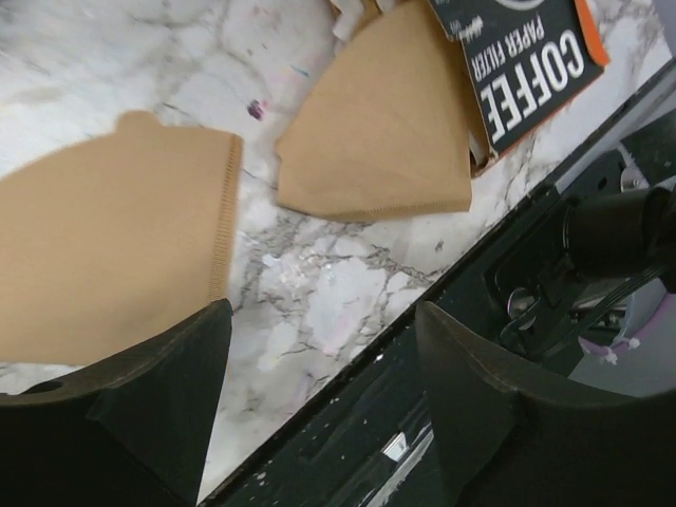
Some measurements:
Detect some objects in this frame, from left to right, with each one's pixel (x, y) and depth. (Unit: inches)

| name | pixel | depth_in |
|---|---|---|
| brown paper coffee filter | [108, 243] | 6.9 |
| brown paper coffee filter | [382, 133] | 8.7 |
| black coffee filter box | [525, 59] | 9.2 |

